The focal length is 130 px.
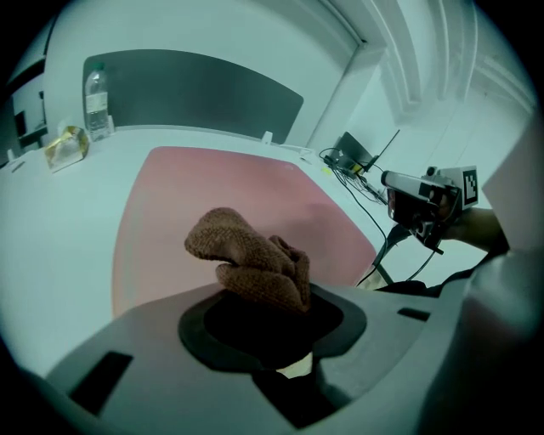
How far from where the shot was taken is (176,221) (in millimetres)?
132

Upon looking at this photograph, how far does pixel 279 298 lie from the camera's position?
63mm

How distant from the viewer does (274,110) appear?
43.1 cm

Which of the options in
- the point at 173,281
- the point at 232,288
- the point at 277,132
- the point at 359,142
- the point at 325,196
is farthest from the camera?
the point at 359,142

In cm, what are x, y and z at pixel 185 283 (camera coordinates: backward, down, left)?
(-9.6, 6.1, 7.9)

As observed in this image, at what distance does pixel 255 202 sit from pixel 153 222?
5.83 inches

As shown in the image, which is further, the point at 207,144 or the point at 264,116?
the point at 264,116

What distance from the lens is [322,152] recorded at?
2.871 feet

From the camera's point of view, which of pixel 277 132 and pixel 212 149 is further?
pixel 277 132

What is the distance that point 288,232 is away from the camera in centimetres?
19.3

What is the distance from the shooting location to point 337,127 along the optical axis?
0.750 m

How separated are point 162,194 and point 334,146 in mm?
1006

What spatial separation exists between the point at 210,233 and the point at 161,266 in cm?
8.1

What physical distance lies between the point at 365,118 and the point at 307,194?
1036mm

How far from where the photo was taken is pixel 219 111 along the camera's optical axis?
35.2 centimetres

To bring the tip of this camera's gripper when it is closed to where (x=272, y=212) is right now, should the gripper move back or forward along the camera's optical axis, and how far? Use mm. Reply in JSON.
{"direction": "forward", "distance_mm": 101}

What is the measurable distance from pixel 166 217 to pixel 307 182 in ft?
1.175

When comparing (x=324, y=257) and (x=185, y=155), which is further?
(x=185, y=155)

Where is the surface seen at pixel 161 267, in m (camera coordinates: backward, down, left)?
(-0.094, 0.048, 0.105)

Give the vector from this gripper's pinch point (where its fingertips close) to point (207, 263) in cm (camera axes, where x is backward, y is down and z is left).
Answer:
(-0.7, -0.6, 7.3)

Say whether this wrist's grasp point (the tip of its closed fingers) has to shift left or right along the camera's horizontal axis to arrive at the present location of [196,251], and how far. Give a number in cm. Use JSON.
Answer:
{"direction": "left", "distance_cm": 5.5}

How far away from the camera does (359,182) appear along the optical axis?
2.946ft

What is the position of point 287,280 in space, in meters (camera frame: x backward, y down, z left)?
(-0.068, 0.036, -0.009)

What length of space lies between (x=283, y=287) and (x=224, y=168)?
0.850 feet

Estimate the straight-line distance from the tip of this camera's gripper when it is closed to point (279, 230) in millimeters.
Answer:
84

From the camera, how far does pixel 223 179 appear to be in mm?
225

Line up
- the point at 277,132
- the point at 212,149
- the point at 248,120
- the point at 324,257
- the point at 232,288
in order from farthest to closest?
the point at 277,132 > the point at 248,120 > the point at 212,149 > the point at 324,257 > the point at 232,288
